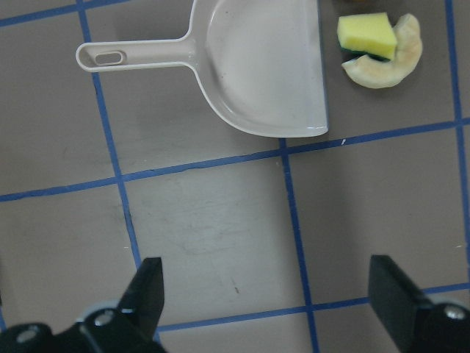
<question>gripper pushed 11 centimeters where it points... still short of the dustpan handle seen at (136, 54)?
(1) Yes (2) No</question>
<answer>(1) Yes</answer>
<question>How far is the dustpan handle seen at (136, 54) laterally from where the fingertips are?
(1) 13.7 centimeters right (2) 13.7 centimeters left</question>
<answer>(2) 13.7 centimeters left</answer>
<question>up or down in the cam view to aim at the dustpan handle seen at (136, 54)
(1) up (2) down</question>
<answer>(1) up</answer>
